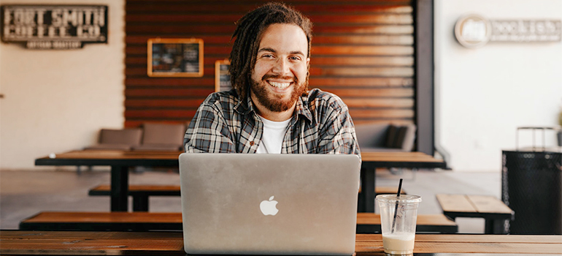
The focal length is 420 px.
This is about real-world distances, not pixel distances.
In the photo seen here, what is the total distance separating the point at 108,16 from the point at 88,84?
1148 millimetres

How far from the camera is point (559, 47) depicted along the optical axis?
23.0 feet

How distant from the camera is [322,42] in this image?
22.2ft

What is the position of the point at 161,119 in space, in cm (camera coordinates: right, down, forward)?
(-195, -14, 680)

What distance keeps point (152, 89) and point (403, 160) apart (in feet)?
17.2

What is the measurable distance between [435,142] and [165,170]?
14.9 feet

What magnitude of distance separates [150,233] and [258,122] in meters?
0.56

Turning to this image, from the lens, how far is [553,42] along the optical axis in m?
7.00

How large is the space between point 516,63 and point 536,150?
16.0 ft

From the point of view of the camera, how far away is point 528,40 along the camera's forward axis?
692cm

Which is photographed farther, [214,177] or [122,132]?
[122,132]

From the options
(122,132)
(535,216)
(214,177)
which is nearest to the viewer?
(214,177)

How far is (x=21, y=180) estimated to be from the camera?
18.7ft

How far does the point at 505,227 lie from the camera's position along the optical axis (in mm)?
3066

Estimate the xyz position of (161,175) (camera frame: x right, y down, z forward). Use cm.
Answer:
(-178, 71, 620)

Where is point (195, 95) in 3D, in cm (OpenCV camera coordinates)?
(-140, -53, 679)

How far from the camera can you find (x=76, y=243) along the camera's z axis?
0.96m

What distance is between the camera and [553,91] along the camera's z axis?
23.1 feet

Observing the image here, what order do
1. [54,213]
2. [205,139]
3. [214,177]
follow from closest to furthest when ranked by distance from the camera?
[214,177] < [205,139] < [54,213]

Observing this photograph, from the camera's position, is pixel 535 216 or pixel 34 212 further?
pixel 34 212

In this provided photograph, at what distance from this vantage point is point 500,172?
6805 millimetres

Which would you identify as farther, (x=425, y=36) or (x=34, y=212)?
(x=425, y=36)

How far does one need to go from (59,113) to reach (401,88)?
563 cm
